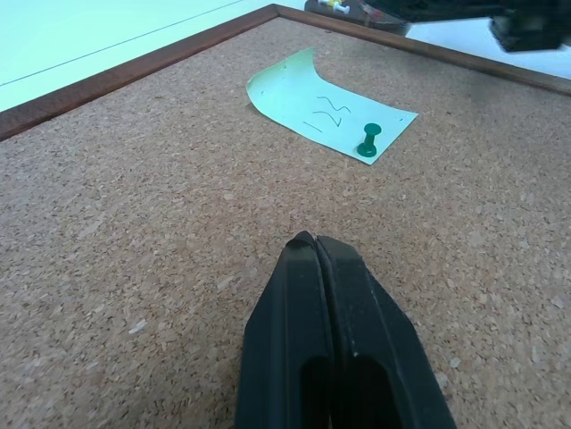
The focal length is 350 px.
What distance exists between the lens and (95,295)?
9.8 cm

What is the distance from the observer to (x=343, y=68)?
0.688ft

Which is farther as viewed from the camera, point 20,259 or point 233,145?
point 233,145

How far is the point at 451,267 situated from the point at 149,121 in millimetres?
139

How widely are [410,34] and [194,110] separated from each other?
19.6 cm

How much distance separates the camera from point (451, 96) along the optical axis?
19.1cm

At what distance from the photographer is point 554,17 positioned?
17.0 cm

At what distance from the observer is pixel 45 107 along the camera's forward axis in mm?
160

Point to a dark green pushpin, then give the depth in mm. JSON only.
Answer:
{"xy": [368, 142], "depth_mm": 146}

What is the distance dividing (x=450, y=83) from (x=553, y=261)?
0.127 m

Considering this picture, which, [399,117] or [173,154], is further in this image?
[399,117]

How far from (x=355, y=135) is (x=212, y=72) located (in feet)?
0.305

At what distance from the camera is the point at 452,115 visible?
17.7cm

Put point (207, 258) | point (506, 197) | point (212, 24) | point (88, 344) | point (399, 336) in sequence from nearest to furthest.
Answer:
point (399, 336)
point (88, 344)
point (207, 258)
point (506, 197)
point (212, 24)

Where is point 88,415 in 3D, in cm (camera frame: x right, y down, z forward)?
(-4.5, 4.5, 7.8)

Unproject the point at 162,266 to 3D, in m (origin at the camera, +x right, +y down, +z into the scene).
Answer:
(-0.037, 0.015, 0.106)

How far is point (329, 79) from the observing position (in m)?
0.200

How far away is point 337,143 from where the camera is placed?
0.155 metres
